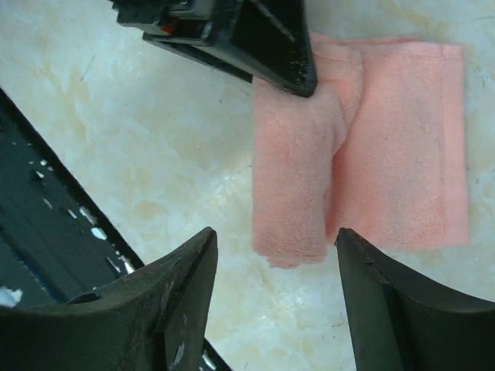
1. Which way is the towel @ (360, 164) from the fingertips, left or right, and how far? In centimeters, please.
right by 4.9 cm
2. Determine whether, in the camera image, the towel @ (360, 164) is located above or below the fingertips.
above
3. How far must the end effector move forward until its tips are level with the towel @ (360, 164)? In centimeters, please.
6.6 cm
